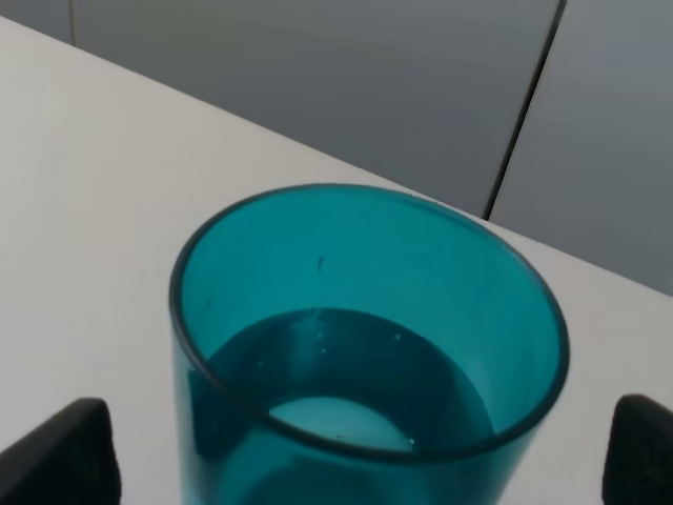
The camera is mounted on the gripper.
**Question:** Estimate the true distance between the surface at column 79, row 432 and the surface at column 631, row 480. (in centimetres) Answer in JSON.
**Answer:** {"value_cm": 9.7}

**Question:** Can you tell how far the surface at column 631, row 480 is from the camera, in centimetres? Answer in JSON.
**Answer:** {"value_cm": 11.6}

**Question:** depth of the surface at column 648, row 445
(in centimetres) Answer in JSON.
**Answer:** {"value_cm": 11.0}

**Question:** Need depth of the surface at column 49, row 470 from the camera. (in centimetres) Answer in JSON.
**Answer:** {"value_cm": 10.1}

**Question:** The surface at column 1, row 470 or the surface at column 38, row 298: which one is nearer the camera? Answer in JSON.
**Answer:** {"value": "surface at column 1, row 470"}

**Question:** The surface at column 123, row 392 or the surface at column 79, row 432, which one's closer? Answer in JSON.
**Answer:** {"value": "surface at column 79, row 432"}

